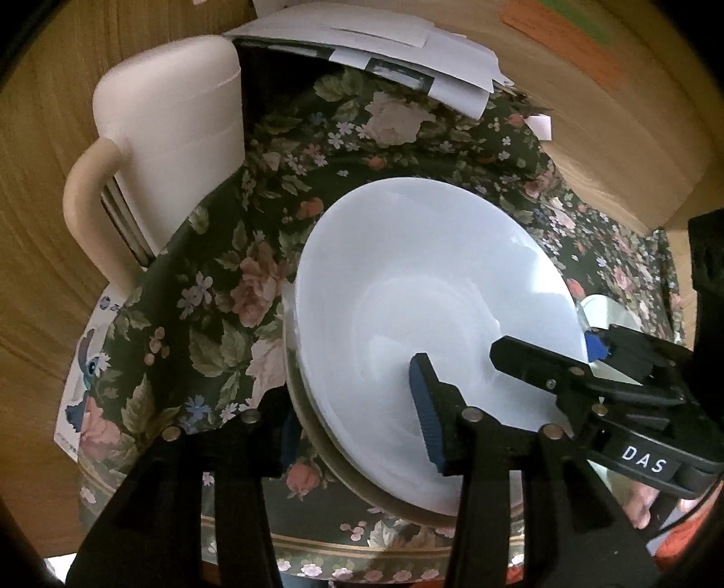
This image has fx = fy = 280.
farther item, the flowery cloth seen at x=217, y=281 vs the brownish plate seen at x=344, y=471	flowery cloth
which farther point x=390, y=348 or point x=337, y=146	point x=337, y=146
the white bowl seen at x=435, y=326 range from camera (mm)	140
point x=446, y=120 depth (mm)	208
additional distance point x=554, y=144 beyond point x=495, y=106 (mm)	112
